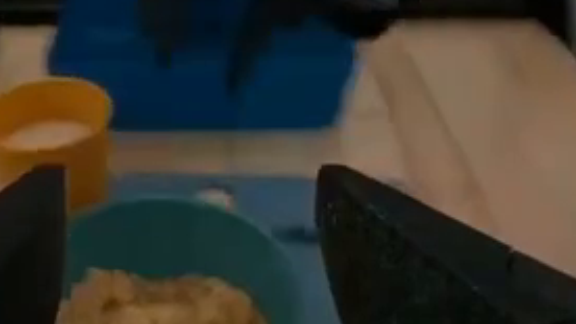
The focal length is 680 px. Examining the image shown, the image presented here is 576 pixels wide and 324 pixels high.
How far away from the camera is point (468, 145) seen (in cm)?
58.4

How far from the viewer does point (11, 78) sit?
2.023 feet

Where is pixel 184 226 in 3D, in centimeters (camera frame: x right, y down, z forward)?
(-6.0, 3.7, 38.8)

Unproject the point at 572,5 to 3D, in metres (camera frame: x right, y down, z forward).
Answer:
(0.277, -0.158, 0.728)

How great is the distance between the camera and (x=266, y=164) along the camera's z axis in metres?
0.543

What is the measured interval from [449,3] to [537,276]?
732mm

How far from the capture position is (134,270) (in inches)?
15.50

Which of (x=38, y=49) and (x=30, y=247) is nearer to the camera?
(x=30, y=247)

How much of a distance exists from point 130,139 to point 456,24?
15.66 inches

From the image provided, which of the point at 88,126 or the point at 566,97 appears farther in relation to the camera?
the point at 566,97

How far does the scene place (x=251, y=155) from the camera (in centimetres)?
54.9

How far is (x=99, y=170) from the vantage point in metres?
0.398

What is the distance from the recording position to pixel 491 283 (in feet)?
0.245

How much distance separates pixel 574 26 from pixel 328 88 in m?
0.306

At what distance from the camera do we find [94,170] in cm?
39.2

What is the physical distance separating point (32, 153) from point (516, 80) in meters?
0.472

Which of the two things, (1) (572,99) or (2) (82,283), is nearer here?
(2) (82,283)

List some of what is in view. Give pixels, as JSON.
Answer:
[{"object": "orange cup", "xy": [49, 132]}]
